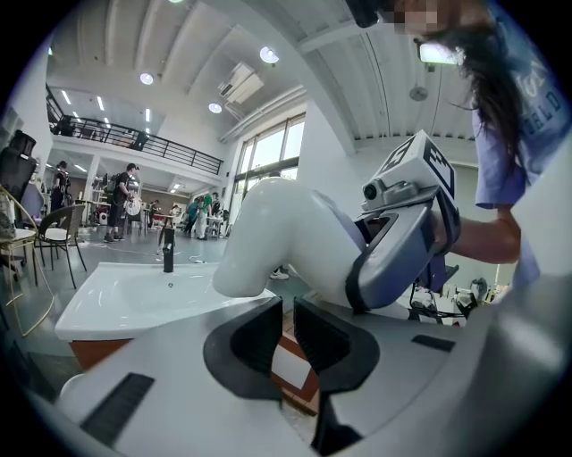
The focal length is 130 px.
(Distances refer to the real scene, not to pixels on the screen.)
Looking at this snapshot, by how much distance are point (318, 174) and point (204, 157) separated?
5403mm

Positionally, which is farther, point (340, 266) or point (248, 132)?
point (248, 132)

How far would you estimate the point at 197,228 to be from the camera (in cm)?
387.6

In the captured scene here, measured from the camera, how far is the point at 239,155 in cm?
525.5

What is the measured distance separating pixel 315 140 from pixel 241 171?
11.500ft

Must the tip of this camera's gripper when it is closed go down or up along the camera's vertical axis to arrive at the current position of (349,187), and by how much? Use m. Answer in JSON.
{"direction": "up", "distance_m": 0.851}

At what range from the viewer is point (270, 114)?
3.881 m

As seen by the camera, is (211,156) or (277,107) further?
(211,156)

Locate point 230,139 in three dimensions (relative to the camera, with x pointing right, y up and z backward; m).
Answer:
(-2.731, 4.277, -5.345)

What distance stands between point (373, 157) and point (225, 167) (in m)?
5.697

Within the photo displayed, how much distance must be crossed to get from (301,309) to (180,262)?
7.751 ft

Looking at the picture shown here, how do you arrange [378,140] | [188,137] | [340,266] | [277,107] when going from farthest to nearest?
[188,137] → [277,107] → [378,140] → [340,266]

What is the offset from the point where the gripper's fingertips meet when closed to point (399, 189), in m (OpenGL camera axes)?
(0.112, 0.098, -0.009)

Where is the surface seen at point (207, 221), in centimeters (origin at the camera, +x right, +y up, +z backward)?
(-274.9, 30.5, -420.8)

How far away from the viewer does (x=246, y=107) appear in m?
4.016

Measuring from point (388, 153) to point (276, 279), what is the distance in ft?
9.358

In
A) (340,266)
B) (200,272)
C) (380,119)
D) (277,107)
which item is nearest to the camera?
(340,266)

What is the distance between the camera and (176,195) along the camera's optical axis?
6036mm

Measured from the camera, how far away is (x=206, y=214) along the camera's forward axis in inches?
156.75

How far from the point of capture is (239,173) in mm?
5229

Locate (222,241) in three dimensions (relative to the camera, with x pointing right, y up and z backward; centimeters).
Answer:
(-225.7, -37.1, -438.7)

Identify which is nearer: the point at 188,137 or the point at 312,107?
the point at 312,107

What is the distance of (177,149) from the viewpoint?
4125 mm

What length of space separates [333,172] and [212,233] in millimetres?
4211

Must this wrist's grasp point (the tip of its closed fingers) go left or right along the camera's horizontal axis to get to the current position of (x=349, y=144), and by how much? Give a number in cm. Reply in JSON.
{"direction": "right", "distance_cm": 106.3}

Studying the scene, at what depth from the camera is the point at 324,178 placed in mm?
2645

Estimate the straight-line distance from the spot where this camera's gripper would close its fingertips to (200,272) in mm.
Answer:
591
